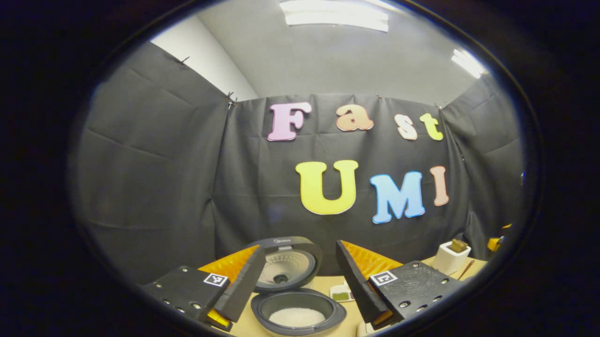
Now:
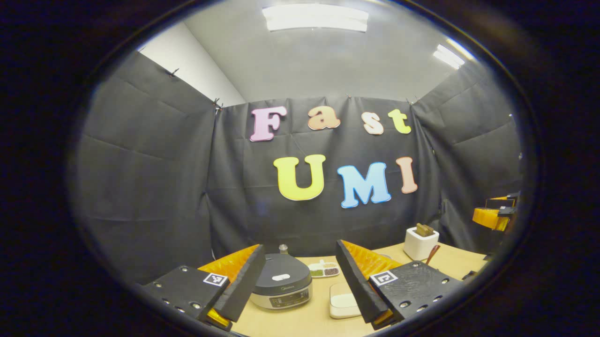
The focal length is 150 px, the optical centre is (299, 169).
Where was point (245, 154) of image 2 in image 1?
[261, 156]
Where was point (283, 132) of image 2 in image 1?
[308, 131]
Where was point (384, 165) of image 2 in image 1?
[420, 175]
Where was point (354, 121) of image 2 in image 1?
[387, 123]
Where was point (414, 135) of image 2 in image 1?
[445, 142]
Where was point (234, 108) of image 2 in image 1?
[250, 103]
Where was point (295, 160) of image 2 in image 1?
[322, 165]
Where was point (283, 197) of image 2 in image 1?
[306, 210]
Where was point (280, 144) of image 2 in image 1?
[304, 146]
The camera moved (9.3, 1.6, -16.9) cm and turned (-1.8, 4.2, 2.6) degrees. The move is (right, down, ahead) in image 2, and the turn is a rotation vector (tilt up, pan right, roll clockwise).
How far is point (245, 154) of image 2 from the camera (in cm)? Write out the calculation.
Match in image 1: (261, 156)
Lens distortion: small
With the camera's turn undone = (261, 156) rotated by (1.8, -4.2, -2.6) degrees = (248, 153)
Parallax in x = 248 - 245 = 3 px, too small to triangulate
Depth: about 106.0 cm
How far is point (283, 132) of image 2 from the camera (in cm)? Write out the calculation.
Match in image 1: (308, 131)
Lens distortion: too large to triangulate
Depth: about 108.5 cm
